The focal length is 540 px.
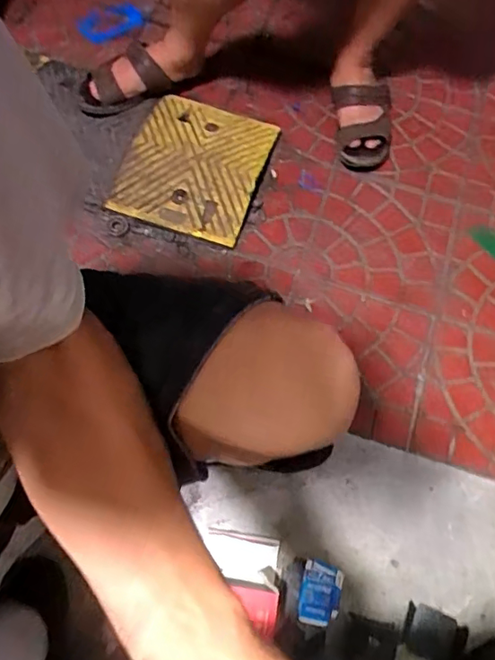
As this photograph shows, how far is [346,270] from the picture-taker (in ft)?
3.20

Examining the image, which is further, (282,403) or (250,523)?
(250,523)

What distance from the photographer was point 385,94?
1.04 metres

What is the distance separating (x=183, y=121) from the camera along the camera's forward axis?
1.06 meters

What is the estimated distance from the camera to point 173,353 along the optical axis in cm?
37.8

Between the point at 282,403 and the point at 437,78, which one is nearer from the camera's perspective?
the point at 282,403

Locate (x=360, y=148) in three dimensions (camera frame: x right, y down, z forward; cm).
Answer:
(22.0, -35.1, 104.7)

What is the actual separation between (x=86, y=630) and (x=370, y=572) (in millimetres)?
418

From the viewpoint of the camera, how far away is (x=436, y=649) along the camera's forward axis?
0.75 m

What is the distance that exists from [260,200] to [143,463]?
0.75 metres

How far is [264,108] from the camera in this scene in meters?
1.16

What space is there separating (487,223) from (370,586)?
0.68 m

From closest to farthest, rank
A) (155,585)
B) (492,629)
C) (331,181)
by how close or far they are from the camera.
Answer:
(155,585), (492,629), (331,181)

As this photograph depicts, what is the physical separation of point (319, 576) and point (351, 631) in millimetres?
81

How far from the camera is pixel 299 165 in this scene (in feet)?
3.51

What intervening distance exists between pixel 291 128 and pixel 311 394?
0.91 meters

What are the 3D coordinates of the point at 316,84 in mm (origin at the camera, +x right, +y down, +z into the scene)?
(144, -513, 1131)

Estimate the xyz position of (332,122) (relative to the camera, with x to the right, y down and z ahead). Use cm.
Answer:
(17.5, -42.7, 111.2)

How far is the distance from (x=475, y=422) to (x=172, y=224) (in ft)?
2.02

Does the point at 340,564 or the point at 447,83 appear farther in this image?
the point at 447,83

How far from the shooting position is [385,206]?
40.24 inches

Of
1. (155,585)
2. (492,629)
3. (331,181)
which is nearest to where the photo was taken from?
(155,585)

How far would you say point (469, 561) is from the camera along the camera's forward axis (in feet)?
2.62
